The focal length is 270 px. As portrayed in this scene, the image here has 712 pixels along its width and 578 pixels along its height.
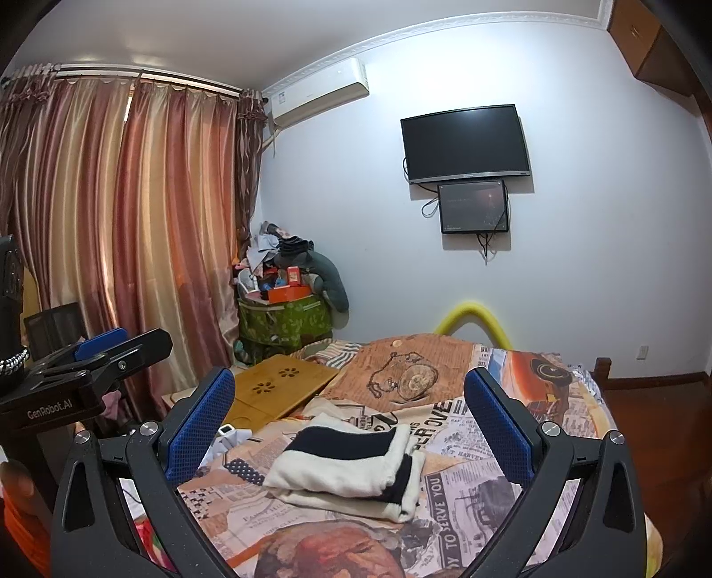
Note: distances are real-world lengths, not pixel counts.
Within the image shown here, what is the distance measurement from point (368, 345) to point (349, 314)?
98.7 centimetres

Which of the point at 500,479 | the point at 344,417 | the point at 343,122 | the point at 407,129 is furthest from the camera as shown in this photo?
the point at 343,122

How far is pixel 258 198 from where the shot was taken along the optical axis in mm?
2270

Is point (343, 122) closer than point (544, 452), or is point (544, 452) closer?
point (544, 452)

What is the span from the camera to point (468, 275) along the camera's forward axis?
4.936 feet

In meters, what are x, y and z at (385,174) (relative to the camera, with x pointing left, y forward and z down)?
(-0.250, 1.654, -0.785)

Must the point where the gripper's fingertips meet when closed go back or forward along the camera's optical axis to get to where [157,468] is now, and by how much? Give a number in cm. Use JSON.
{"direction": "back", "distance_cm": 7.7}

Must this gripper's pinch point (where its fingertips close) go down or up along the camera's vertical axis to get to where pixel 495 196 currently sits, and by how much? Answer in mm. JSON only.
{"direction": "up", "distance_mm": 574}

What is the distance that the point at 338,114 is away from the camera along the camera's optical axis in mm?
1726

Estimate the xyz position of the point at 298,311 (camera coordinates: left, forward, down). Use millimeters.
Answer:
(305, 1740, 97)

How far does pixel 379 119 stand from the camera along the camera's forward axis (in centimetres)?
157.8

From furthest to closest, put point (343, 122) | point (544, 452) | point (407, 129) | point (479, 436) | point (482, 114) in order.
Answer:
point (343, 122) > point (407, 129) > point (482, 114) > point (479, 436) > point (544, 452)

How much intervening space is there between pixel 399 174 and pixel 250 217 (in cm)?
126.6

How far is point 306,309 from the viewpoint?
1.802m

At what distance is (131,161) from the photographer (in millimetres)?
1194

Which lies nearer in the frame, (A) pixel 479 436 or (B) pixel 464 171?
(A) pixel 479 436

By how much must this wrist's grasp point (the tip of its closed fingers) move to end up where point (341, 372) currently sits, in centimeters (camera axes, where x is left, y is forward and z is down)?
(1.7, 81.3, 23.4)

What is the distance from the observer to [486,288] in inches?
57.37

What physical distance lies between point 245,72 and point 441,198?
195.4 cm

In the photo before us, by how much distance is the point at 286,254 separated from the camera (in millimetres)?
1834

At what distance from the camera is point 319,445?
16.55 inches

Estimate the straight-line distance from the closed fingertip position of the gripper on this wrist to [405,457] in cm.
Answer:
36.1

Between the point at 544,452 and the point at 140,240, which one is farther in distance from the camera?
the point at 140,240

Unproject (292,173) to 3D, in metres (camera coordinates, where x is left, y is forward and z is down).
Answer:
(0.442, 2.047, -0.991)

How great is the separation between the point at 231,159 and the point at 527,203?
7.068ft

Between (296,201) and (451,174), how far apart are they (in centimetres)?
122.2

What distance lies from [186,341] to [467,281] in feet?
5.856
